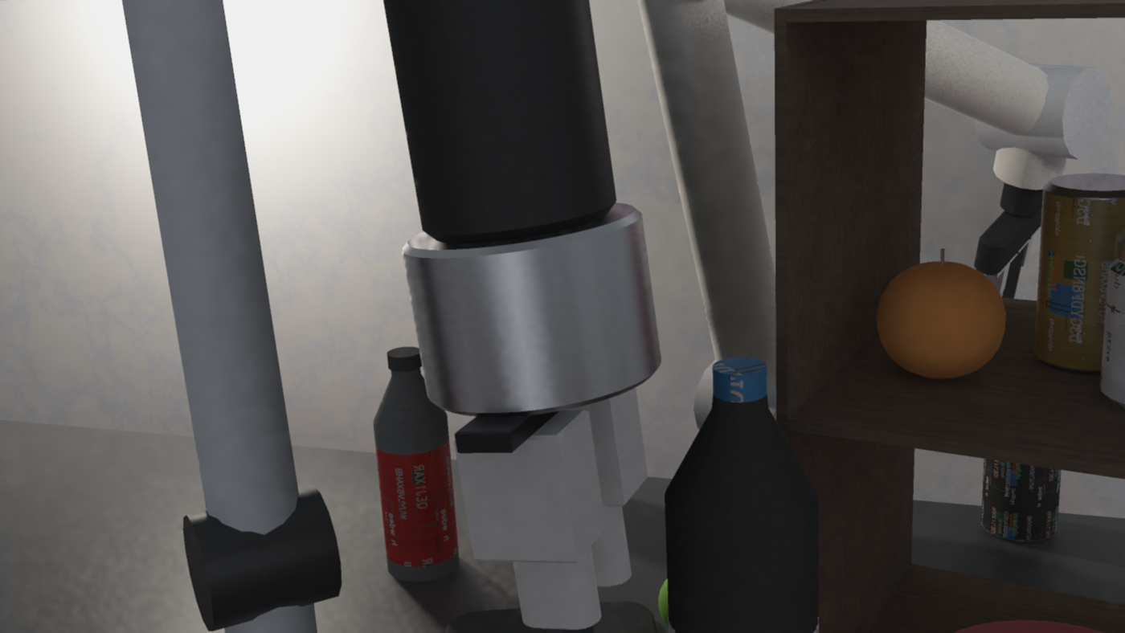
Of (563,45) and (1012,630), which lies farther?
(1012,630)

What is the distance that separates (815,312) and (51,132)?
1.37 meters

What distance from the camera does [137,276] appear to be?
185.6 centimetres

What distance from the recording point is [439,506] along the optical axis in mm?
1140

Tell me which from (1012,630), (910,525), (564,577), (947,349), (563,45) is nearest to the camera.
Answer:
(563,45)

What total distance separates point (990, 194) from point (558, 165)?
1213 millimetres

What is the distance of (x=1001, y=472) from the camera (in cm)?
115.0

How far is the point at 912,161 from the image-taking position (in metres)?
0.99

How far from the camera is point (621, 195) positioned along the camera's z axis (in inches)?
62.43

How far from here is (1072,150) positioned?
122.2 cm

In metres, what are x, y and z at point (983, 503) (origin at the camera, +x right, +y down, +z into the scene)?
(0.385, 0.170, 1.181)

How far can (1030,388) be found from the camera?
0.82 meters

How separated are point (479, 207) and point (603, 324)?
0.147 ft

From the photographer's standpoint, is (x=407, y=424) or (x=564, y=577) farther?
(x=407, y=424)

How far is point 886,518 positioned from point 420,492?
394mm

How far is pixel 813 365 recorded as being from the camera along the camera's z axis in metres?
0.83

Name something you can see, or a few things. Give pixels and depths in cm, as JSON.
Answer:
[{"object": "bottle", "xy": [415, 475], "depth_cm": 112.2}]

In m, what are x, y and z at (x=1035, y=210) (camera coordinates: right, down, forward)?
(0.477, -0.107, 1.305)
